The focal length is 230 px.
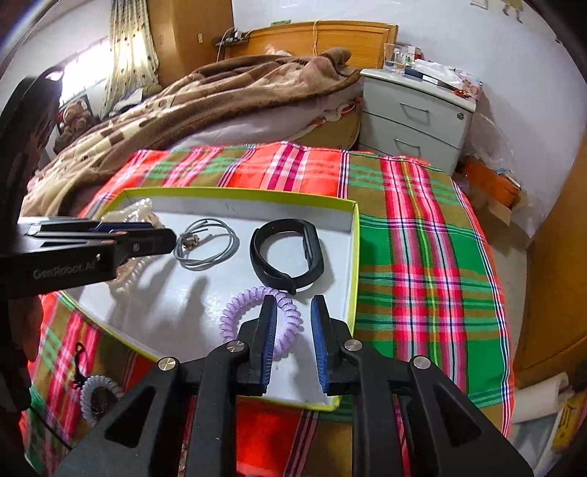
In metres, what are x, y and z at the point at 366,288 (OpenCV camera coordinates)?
(0.056, 0.032, 0.163)

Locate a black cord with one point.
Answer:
(78, 372)

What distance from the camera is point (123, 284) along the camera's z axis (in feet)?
0.559

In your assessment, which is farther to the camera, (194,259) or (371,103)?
(371,103)

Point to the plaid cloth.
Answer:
(422, 257)

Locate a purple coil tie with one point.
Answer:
(253,312)

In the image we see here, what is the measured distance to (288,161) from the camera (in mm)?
264

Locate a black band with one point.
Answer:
(288, 253)

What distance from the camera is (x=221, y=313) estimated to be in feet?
0.508

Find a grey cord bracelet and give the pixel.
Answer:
(207,244)

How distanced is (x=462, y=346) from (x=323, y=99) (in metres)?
0.709

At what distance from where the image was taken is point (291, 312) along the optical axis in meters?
0.147

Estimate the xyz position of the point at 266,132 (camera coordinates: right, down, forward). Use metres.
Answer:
(-0.065, -0.295, 0.530)

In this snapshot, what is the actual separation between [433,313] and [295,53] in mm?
1522

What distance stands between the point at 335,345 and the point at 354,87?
88.6 centimetres

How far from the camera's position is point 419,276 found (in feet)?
0.541

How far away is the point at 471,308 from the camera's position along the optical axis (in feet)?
0.460

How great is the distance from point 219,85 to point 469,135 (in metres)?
1.092

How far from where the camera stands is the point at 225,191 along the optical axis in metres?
0.200

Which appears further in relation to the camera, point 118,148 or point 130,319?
point 118,148

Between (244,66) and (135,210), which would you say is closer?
(135,210)

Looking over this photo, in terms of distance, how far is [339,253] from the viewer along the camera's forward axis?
18.5cm
